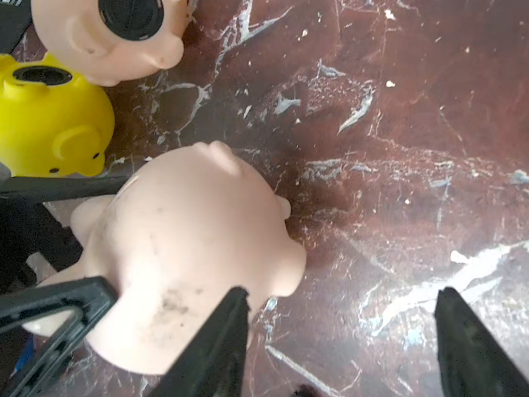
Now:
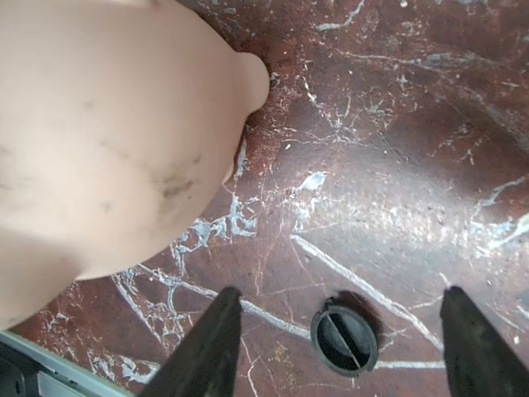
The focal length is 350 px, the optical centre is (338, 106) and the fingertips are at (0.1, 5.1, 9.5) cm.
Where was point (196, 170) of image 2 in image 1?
[196, 300]
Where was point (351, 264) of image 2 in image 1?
[302, 363]
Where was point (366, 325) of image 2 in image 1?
out of view
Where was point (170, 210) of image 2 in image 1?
[164, 322]
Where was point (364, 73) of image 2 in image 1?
[285, 227]
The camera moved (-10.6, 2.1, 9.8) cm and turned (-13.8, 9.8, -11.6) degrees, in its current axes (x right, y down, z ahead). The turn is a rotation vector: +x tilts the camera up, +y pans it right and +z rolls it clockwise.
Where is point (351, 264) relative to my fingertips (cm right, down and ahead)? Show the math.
In image 1: (302, 363)
Lens distortion: small
With the camera's turn undone = (302, 363) rotated by (13.8, -9.8, 11.6) degrees = (209, 242)
Shift in x = 209 − 351 = -142 px
Pixels from centre = 209 − 338 = -129 px
Depth = (focal length × move right − pixels from centre × move ahead) / shift = (350 × (-10.6) − (-129) × 9.8) / (-142) = (-3710 − (-1264.2)) / (-142) = -2445.8 / (-142) = 17.2 cm
Right of the camera ≈ 0.6 cm
Down from the camera ≈ 7.3 cm
From the fingertips = (right, down, depth) − fingertips = (0.6, 7.3, 17.2) − (0.1, 5.1, 9.5) = (0.5, 2.2, 7.7) cm
Between the fingers? no
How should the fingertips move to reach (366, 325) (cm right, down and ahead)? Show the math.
In image 1: out of view, so can't triangulate
Depth ≈ 17.0 cm
Right of the camera ≈ 1.4 cm
Down from the camera ≈ 10.0 cm
From the fingertips = (right, down, depth) − fingertips = (1.4, 10.0, 17.0) − (0.1, 5.1, 9.5) = (1.3, 4.9, 7.5) cm
Between the fingers? no
